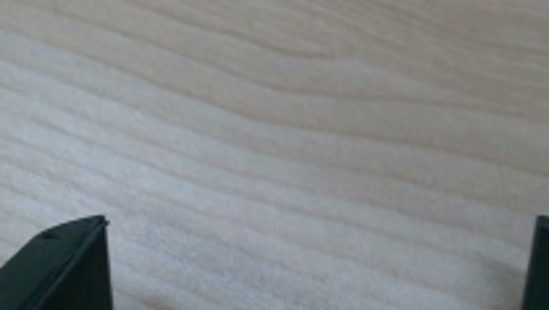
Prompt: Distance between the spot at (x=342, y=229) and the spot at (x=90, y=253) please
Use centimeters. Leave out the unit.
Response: 5.2

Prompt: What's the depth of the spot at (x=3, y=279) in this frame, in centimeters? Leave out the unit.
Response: 7.0

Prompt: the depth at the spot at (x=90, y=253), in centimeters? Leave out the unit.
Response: 8.0

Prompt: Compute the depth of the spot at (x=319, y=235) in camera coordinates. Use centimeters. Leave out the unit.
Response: 11.4

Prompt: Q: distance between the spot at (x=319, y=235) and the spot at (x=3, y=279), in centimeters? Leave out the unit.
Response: 6.2

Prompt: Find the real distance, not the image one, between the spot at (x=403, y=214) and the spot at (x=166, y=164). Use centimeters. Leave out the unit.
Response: 5.1

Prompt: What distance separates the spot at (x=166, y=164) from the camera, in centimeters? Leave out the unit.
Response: 12.4

